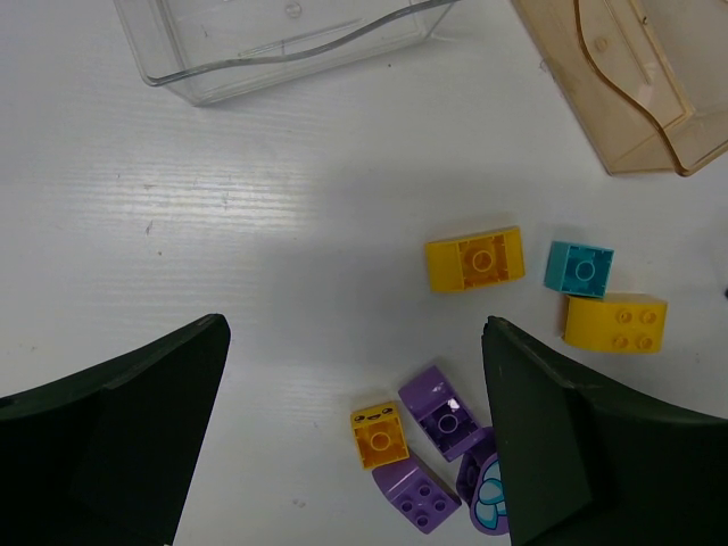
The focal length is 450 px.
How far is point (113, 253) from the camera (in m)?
0.273
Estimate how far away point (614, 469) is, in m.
0.063
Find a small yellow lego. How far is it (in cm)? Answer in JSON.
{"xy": [620, 323], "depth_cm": 27.2}
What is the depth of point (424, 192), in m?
0.286
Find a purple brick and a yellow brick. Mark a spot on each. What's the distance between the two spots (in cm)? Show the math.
Purple brick: at (411, 486), depth ≈ 29.6 cm
Yellow brick: at (481, 261), depth ≈ 28.2 cm
Difference in the image plane ≈ 15.5 cm
Depth difference = 29.6 − 28.2 = 1.4 cm
Straight-line distance = √(difference in the image plane² + depth difference²) = √(15.5² + 1.4²) = 15.6 cm
